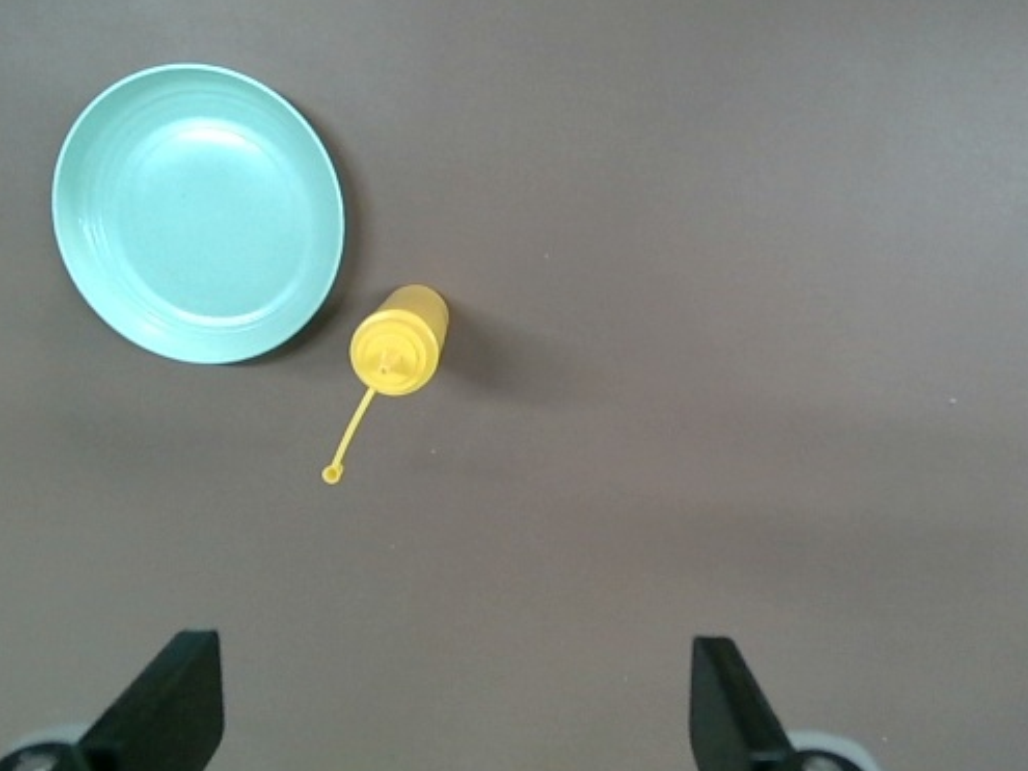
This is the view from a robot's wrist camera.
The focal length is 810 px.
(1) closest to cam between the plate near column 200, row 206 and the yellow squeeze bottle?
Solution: The yellow squeeze bottle.
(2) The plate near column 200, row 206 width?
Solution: ~19.8 cm.
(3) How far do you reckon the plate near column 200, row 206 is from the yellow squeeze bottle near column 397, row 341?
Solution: ~22.6 cm.
